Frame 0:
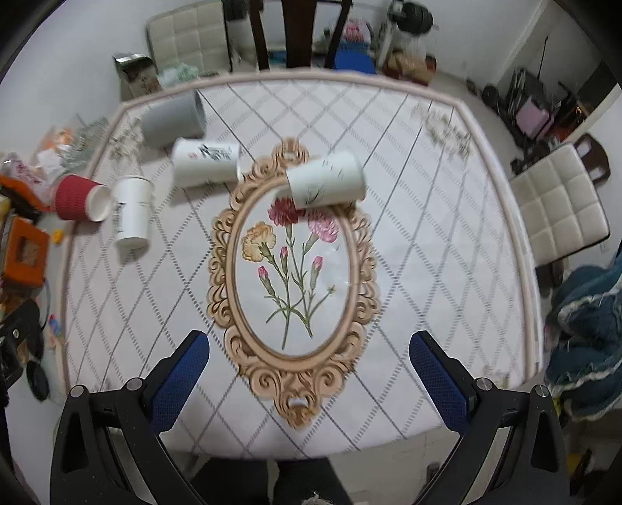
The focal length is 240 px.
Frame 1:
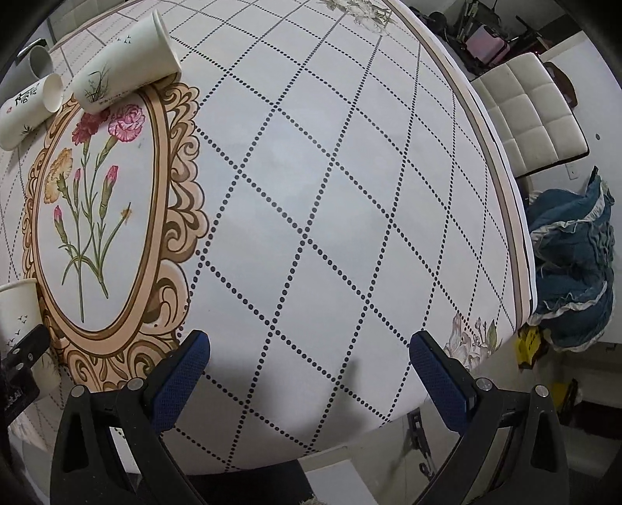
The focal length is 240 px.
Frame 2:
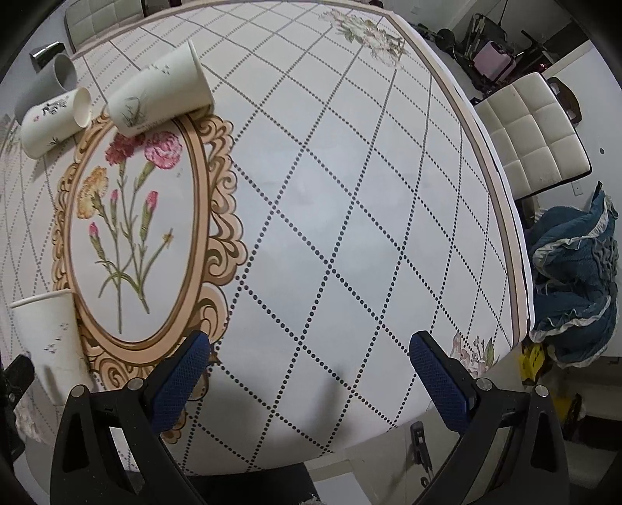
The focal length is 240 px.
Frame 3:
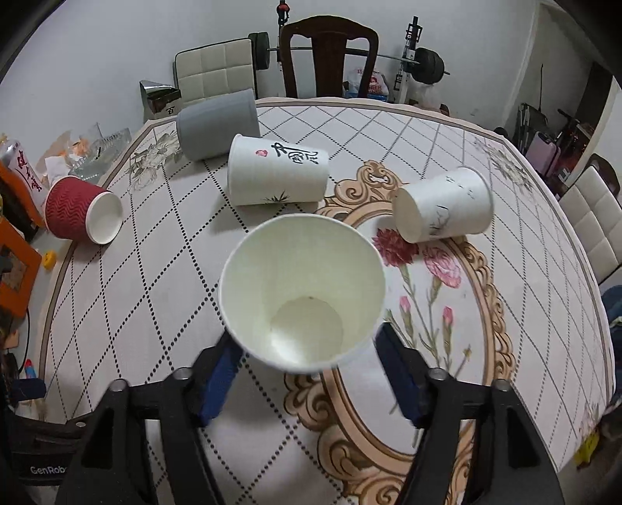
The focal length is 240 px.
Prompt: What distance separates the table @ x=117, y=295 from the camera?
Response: ~0.185 meters.

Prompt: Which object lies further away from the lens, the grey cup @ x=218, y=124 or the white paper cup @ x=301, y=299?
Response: The grey cup.

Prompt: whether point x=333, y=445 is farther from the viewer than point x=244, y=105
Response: No.

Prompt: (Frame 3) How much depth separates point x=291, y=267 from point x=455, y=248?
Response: ~0.083 meters.

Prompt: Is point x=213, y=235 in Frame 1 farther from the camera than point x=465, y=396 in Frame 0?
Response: Yes.

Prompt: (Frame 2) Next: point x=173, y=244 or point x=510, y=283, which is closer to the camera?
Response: Point x=173, y=244.

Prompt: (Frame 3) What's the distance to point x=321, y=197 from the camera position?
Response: ~0.224 meters.

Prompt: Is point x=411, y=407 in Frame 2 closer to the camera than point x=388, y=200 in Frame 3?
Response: Yes.

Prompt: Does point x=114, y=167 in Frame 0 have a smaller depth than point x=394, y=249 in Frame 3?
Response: No.

